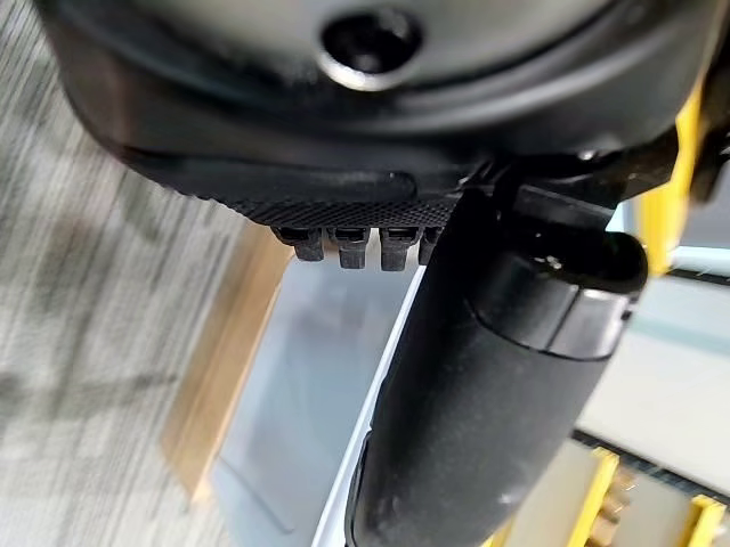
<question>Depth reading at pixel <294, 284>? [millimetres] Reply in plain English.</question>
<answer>Estimated at 529mm.</answer>
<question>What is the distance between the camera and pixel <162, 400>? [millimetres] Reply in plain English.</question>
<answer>641mm.</answer>
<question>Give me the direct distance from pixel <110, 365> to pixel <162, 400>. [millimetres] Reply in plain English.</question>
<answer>I get 118mm.</answer>
